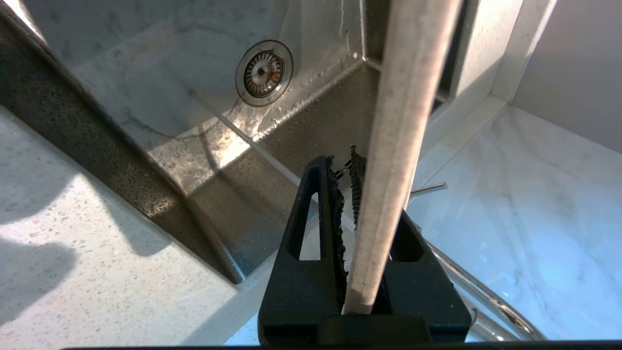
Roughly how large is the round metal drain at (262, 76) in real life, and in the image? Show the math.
Real span ≈ 11.3 cm
Opposite edges: (249, 103), (279, 42)
Span in pixels = √((279 - 249)² + (103 - 42)²) = 68 px
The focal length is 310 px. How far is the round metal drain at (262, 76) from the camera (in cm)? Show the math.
Depth = focal length · real span / span in pixels = 310 · 11.3 / 68 = 51.5 cm
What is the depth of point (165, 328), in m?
0.365
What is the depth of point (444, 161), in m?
0.623
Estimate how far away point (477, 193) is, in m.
0.580
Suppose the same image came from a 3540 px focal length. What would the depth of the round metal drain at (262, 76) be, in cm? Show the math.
Depth = focal length · real span / span in pixels = 3540 · 11.3 / 68 = 588.3 cm
